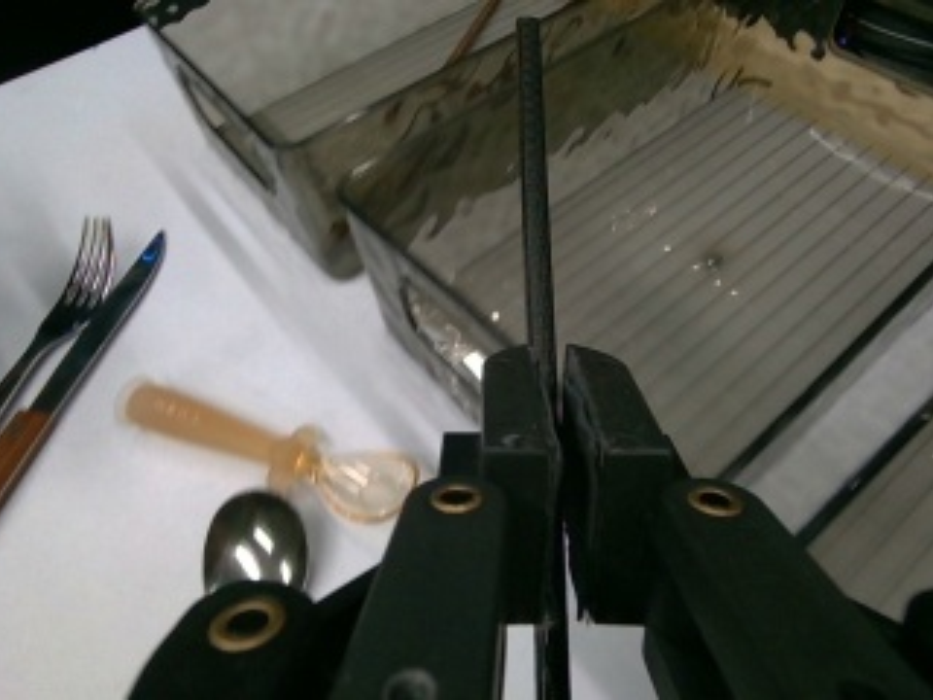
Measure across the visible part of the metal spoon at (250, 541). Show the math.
Real size: about 3.3 cm
Edge pixels: (205, 541), (304, 541)
Apparent size = 304 - 205 = 99 px
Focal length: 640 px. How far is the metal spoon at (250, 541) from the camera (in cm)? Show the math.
Depth = focal length * real size / apparent size = 640 * 3.3 / 99 = 21.3 cm
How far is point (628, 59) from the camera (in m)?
0.276
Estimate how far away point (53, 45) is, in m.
0.469
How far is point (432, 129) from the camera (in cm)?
22.8
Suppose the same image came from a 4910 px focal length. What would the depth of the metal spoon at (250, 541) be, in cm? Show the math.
Depth = focal length * real size / apparent size = 4910 * 3.3 / 99 = 163.7 cm
